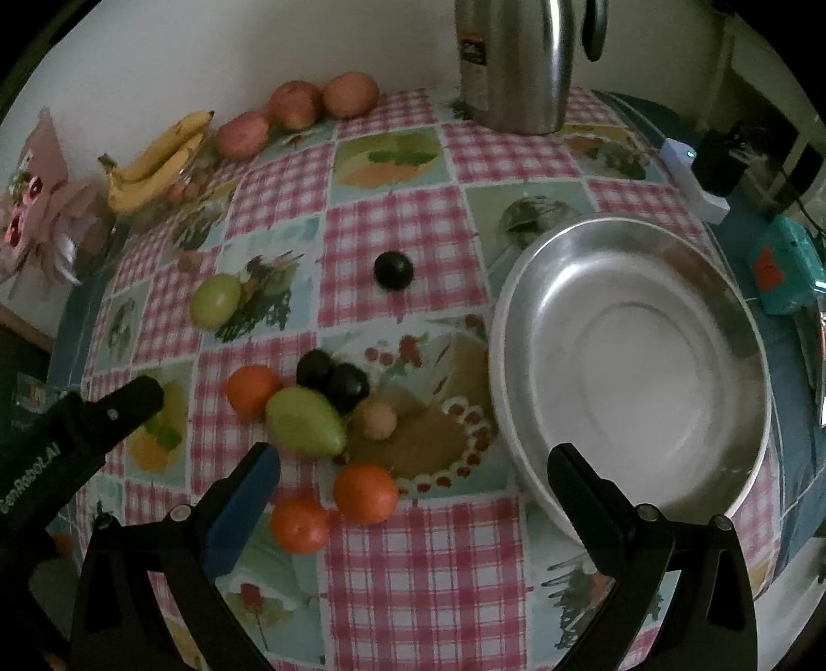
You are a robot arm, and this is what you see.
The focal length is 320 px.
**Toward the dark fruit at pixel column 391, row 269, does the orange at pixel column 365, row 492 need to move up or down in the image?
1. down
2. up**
2.

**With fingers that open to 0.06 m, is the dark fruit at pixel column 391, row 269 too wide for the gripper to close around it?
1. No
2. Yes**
1.

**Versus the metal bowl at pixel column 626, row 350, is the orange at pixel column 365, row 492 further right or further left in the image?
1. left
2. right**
1.

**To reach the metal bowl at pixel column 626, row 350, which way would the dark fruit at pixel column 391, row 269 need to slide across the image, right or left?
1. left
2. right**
2.

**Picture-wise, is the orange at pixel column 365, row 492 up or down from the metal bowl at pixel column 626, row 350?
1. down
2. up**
1.

